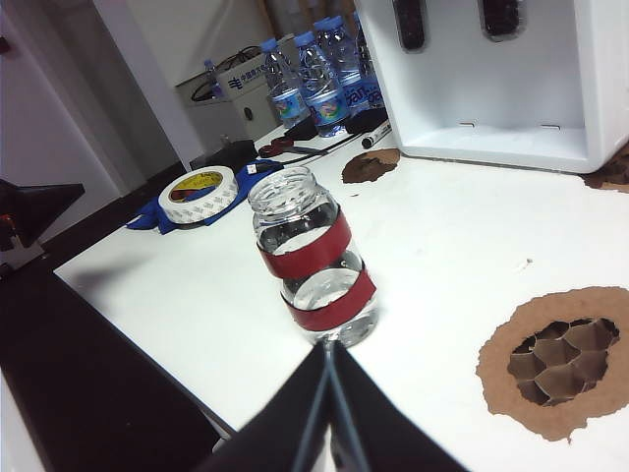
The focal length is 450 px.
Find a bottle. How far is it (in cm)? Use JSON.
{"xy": [321, 90], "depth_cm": 74.1}
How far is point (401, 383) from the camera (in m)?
0.283
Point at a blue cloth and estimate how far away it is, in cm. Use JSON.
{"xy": [151, 215], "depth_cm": 71.8}
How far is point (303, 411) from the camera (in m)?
0.075
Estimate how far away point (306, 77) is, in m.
0.744
